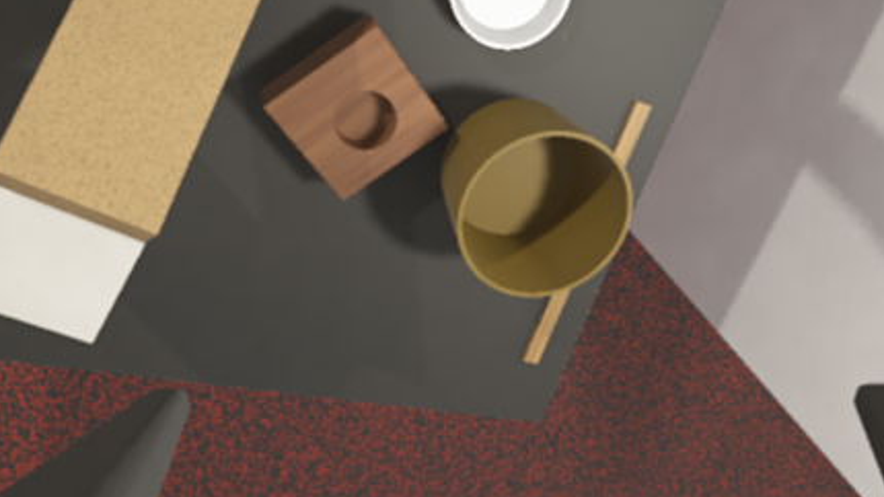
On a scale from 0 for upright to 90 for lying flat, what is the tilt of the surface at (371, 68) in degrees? 90 degrees
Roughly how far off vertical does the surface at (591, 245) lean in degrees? 4 degrees
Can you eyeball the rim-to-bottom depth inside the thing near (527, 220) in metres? 0.07 m
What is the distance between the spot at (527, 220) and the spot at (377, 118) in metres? 0.13 m
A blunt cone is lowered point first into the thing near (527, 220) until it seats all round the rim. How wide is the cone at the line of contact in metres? 0.10 m
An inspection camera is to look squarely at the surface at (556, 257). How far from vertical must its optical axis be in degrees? 86 degrees
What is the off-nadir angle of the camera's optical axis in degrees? 30 degrees
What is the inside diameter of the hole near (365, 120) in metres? 0.03 m
